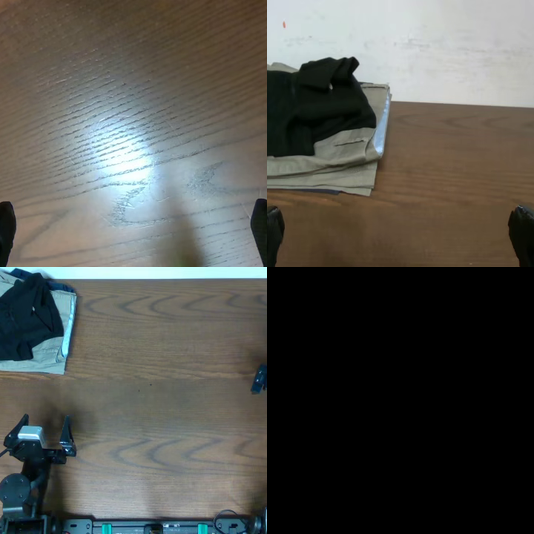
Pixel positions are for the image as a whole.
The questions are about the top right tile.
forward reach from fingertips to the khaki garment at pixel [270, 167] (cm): 18.9
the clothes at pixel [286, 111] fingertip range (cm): 29.2
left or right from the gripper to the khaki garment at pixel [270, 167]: left
